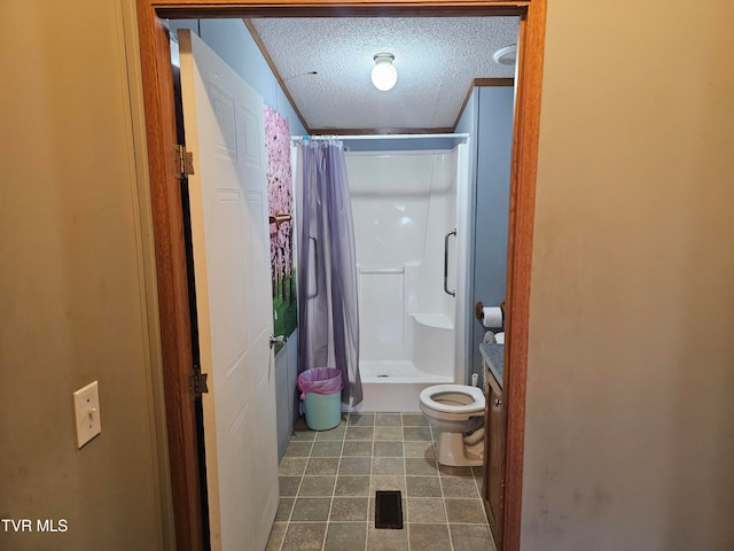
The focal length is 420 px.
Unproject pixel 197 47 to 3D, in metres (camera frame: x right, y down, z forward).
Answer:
(-0.50, -0.67, 1.25)

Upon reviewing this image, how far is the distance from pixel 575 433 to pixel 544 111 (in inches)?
34.5

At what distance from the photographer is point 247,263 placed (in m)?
1.71

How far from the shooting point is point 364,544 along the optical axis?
78.9 inches

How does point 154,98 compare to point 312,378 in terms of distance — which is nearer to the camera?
point 154,98

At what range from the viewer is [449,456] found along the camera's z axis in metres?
2.62

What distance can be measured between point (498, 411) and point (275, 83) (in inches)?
88.7

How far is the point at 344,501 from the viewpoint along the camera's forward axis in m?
2.31

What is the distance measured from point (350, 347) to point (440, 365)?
894 millimetres

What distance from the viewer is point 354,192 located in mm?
4121

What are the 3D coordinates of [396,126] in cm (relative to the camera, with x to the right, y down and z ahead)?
(27, -139, 396)

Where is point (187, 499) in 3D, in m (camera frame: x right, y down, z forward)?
(-0.54, 0.67, 1.26)

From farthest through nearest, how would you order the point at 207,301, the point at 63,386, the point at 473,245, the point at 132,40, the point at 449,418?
the point at 473,245, the point at 449,418, the point at 207,301, the point at 132,40, the point at 63,386

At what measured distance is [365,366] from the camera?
401 centimetres

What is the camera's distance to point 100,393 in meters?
0.95

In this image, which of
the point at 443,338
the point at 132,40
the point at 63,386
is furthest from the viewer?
the point at 443,338

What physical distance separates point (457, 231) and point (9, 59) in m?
2.87

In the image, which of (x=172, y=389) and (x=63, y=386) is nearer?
(x=63, y=386)

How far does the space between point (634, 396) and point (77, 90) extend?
1550 millimetres

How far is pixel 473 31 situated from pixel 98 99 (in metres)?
1.77

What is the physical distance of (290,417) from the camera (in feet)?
9.83

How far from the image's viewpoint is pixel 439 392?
283 cm

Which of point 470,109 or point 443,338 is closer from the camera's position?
point 470,109
